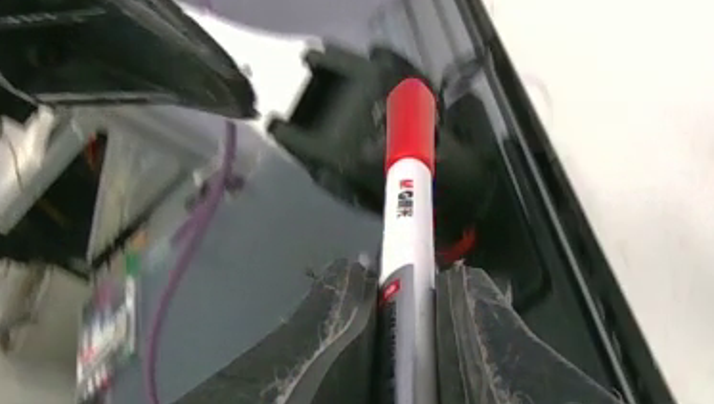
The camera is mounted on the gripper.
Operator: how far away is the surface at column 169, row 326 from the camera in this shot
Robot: 82.0 cm.
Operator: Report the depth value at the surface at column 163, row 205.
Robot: 93.9 cm.
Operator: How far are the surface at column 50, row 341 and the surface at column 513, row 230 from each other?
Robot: 246.8 cm.
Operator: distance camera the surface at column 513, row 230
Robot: 51.3 cm.
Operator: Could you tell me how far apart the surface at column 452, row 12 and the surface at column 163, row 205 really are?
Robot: 42.1 cm.
